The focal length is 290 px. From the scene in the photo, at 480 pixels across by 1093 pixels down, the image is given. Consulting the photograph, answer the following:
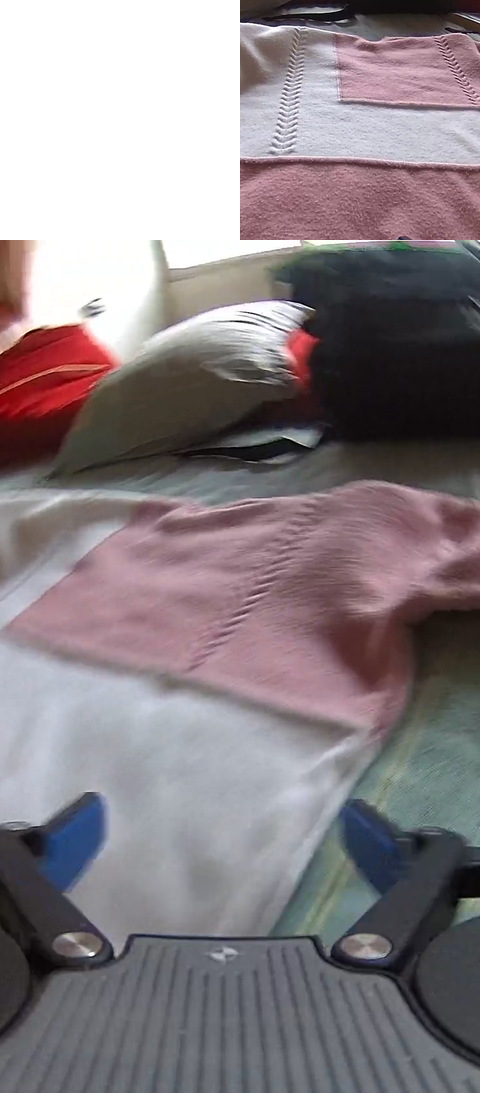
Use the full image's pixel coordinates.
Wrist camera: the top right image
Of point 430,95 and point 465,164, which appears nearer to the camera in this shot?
point 465,164

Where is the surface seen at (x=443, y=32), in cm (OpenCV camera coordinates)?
(20.3, -21.1, 64.4)

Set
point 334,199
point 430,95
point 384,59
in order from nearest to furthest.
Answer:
point 334,199 → point 430,95 → point 384,59

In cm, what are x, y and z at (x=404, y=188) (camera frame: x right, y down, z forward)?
(3.5, 5.2, 21.6)

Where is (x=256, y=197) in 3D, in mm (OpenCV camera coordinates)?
(-74, 54, 190)

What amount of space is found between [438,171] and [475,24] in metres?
0.666

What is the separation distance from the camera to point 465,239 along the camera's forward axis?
185 millimetres

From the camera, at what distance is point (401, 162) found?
238 millimetres

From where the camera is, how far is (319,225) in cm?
18.0

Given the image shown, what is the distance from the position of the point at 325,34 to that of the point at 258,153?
0.877 feet

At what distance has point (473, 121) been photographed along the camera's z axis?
1.017 feet

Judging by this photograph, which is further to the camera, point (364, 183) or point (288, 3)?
point (288, 3)

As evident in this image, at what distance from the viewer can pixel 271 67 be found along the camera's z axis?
356mm

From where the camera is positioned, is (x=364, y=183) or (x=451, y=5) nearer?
(x=364, y=183)

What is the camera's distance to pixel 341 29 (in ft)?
1.911

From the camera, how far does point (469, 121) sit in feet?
1.011

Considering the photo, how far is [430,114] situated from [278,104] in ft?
0.541

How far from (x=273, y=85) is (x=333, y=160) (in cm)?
15.1

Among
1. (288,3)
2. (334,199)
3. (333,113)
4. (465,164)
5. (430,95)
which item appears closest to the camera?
(334,199)

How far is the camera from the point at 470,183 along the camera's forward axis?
229 millimetres

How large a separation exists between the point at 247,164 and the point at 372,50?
0.284m

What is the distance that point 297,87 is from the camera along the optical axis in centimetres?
33.0

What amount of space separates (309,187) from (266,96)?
147 mm
